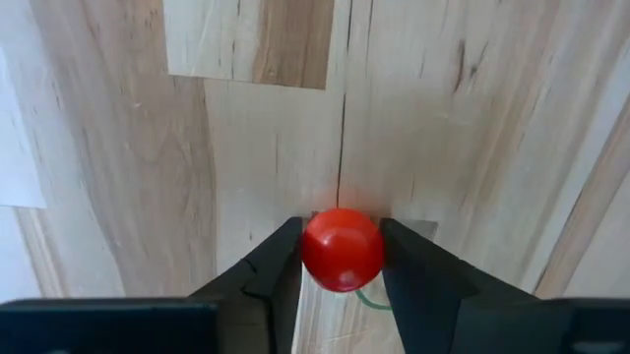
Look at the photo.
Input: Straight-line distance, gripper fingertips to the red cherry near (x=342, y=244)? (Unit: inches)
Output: The fingertips are 0.8 in from the red cherry near (x=342, y=244).
